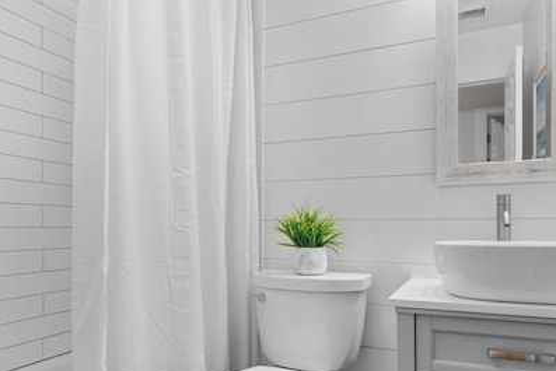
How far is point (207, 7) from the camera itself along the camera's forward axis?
1716 millimetres

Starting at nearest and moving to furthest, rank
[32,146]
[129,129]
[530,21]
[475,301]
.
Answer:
[475,301] → [129,129] → [530,21] → [32,146]

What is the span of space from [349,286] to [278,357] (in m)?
0.41

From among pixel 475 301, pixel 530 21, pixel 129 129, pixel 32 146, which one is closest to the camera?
pixel 475 301

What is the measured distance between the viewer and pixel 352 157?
174 cm

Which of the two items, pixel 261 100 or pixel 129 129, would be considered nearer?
pixel 129 129

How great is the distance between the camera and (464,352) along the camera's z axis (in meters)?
1.02

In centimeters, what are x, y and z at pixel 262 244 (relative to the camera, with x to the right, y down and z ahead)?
(-7, 29, 192)

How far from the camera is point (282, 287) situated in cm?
154

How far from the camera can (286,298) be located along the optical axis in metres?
1.53

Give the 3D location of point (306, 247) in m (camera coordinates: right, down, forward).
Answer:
(0.11, 0.25, 1.60)

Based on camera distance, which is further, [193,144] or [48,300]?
[48,300]

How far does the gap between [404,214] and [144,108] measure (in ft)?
3.38

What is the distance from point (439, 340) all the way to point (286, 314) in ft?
2.07

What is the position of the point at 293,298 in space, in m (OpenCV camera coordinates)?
(0.06, 0.44, 1.51)

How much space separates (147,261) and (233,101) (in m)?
0.88

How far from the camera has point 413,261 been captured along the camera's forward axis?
5.14 ft

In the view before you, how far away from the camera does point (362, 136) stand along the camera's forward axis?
173cm

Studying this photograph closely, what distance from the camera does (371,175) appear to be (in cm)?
169

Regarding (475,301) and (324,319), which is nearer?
(475,301)

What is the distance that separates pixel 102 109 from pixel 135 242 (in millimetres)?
392

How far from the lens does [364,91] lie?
174 cm

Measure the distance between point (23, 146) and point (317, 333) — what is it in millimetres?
1401
